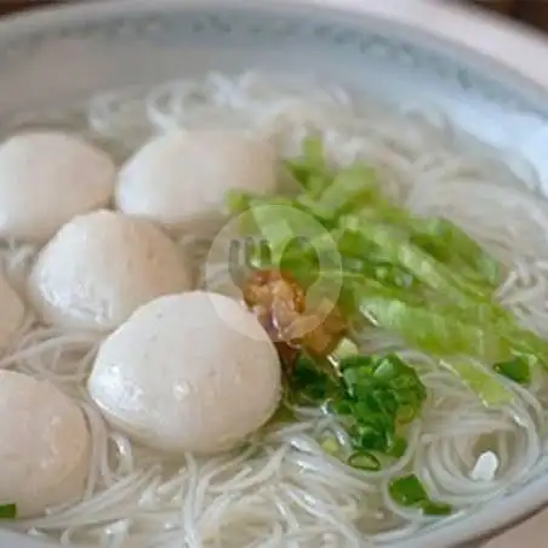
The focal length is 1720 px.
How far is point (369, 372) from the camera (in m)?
0.332
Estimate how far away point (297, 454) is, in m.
0.332
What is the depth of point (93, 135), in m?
0.409
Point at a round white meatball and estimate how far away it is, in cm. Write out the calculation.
Location: (187, 374)
Endpoints: (90, 381), (279, 366)
Span in pixels = sqrt((279 - 90)**2 + (381 - 366)**2) = 190 px
Physical span ~ 3.6 cm
Distance from the camera = focal length * physical span / span in pixels = 1720 * 3.6 / 190 = 32.6 cm
